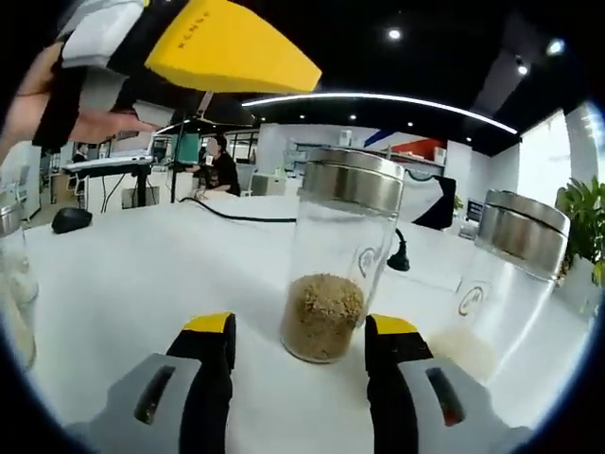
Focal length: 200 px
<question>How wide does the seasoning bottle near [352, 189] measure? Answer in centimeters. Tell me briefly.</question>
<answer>To fit around the seasoning bottle near [352, 189], the fingers should spread 4.8 centimeters.</answer>
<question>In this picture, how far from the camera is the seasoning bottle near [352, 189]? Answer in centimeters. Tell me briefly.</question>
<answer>The camera sees the seasoning bottle near [352, 189] at a depth of 8.1 centimeters.</answer>
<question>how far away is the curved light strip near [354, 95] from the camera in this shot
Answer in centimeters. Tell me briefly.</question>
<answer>The curved light strip near [354, 95] is at a depth of 297.0 centimeters.</answer>
